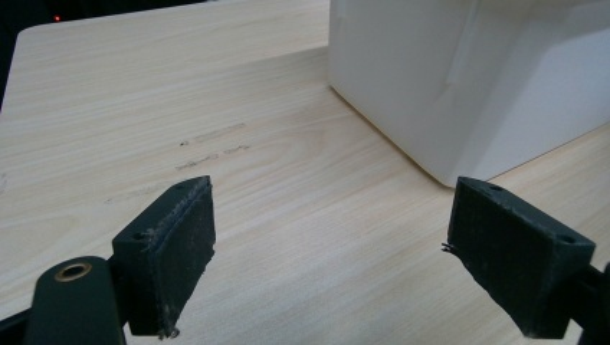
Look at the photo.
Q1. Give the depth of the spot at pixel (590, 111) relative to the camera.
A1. Close to 8.9 inches.

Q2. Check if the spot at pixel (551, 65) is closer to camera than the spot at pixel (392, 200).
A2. yes

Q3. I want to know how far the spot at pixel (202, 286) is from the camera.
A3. Maybe 6.3 inches.

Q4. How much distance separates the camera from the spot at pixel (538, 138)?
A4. It's roughly 8.3 inches from the lens.

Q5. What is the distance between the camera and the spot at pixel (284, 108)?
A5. Looks like 10.7 inches.

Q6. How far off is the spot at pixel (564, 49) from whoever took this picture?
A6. Depth: 6.1 inches.

